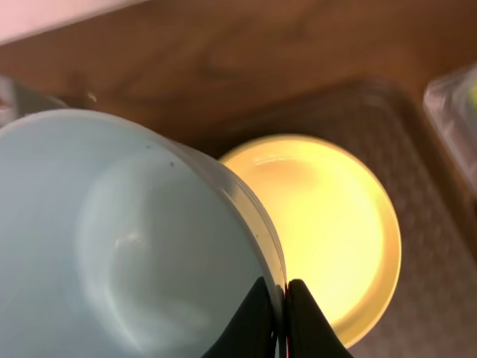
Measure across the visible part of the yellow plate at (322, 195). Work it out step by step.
Real size ~ 17.9 cm
Edge pixels: (280, 135), (381, 314)
Size in the image = sqrt((381 - 280)**2 + (314 - 135)**2) = 206 px
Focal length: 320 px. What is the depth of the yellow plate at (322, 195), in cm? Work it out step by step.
Depth = focal length * real size / size in the image = 320 * 17.9 / 206 = 27.8 cm
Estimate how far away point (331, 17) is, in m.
0.357
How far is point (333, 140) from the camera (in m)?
0.320
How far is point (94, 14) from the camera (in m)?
0.345
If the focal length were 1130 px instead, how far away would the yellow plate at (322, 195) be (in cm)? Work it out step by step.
Depth = focal length * real size / size in the image = 1130 * 17.9 / 206 = 98.2 cm
